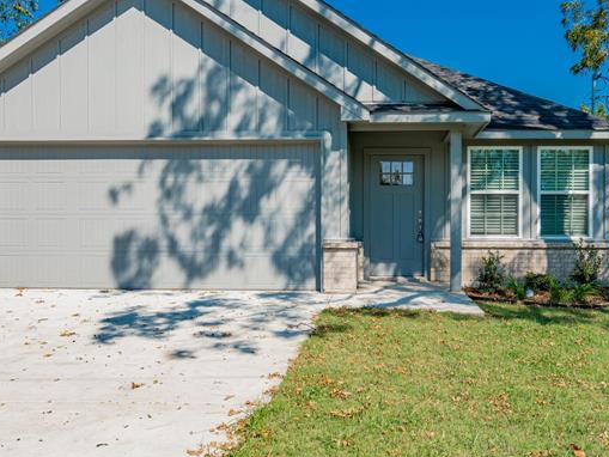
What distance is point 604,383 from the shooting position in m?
3.83

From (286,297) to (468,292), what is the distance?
337cm

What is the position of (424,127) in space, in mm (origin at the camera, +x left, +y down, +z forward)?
(-2309, -1900, 8572)

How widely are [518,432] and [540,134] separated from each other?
7.38 m

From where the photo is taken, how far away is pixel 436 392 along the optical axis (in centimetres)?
379

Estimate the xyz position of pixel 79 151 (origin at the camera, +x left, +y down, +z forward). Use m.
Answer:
(3.93, -1.38, 9.00)

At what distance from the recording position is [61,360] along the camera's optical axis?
16.6 ft

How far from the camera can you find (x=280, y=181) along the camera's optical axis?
27.9ft

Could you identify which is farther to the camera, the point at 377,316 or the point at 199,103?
the point at 199,103

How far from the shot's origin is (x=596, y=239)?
8.86 m

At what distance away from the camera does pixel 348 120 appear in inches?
317

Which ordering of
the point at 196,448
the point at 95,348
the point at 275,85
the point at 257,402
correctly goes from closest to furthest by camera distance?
the point at 196,448 → the point at 257,402 → the point at 95,348 → the point at 275,85

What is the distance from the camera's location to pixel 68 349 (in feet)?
17.7

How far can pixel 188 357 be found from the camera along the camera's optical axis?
504 centimetres

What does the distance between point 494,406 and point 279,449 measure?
172 centimetres

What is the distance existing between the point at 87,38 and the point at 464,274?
27.0 ft

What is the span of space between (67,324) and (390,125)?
19.6 feet

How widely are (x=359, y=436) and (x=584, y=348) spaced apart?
326 cm

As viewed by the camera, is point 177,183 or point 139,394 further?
point 177,183

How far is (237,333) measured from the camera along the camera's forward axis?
19.4ft

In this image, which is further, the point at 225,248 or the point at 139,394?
the point at 225,248

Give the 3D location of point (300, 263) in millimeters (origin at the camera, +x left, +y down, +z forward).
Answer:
(-7, 642, 8481)

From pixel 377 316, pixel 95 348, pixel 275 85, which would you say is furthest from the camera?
pixel 275 85
